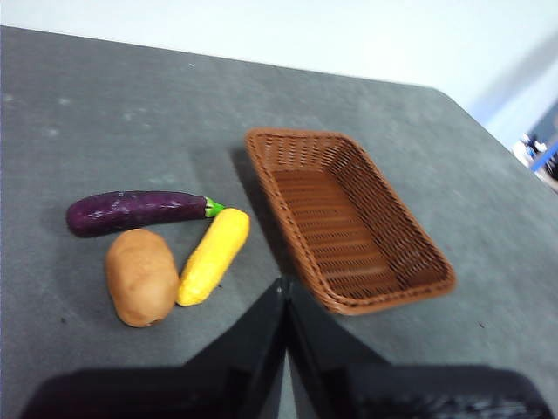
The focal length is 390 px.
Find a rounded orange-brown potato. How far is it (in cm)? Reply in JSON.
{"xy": [142, 275], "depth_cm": 33.4}
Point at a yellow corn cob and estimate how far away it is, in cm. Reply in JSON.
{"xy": [206, 266], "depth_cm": 38.9}
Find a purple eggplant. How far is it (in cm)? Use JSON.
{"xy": [107, 213], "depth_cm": 39.4}
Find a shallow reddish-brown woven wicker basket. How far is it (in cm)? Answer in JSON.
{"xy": [364, 257], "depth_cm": 51.7}
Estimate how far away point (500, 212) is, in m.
0.737
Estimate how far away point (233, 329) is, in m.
0.094
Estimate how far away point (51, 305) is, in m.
0.347
